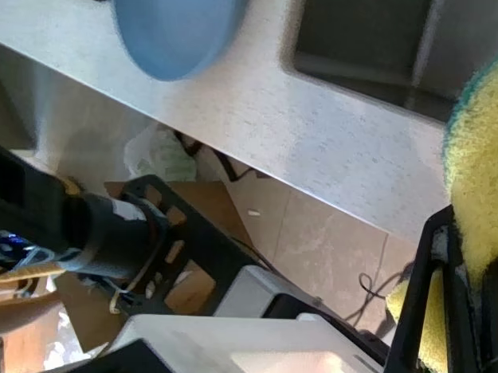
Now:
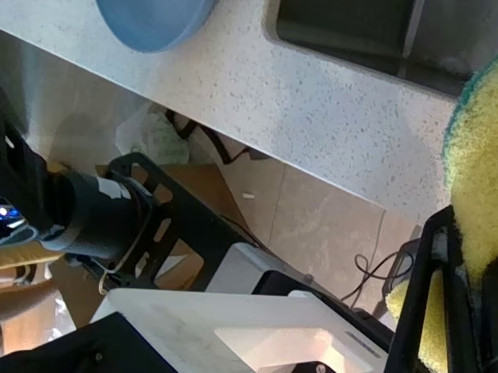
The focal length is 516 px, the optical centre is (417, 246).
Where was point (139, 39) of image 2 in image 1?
[159, 67]
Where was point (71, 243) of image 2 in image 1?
[86, 264]
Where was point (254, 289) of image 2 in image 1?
[264, 312]
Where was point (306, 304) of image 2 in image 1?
[315, 327]
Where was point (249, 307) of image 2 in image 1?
[261, 331]
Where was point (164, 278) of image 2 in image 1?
[172, 296]
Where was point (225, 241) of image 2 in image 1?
[235, 263]
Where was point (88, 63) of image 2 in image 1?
[107, 88]
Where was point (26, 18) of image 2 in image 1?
[48, 43]
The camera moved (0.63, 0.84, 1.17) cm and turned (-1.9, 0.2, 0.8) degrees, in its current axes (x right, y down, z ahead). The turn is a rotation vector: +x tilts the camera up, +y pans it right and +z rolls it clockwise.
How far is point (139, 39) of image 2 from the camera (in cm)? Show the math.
Same point in image 1: (159, 67)
Lens distortion: small
Corrected for the turn = (159, 67) rotated by (1.9, -0.2, -0.8) degrees = (151, 51)
Disparity in x = 151 - 139 = 12 px
Pixels from centre = 151 - 417 = -266 px
Depth = (focal length * move right - pixels from centre * move ahead) / disparity = (516 * 0.63 - (-266) * 1.17) / 12 = (325.08 - (-311.22)) / 12 = 636.3 / 12 = 53.0 cm
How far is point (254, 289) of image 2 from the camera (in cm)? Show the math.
Same point in image 1: (264, 312)
Lens distortion: small
Corrected for the turn = (264, 312) rotated by (1.9, -0.2, -0.8) degrees = (263, 297)
Disparity in x = 263 - 254 = 9 px, too small to triangulate
Estimated depth ~ 51.4 cm
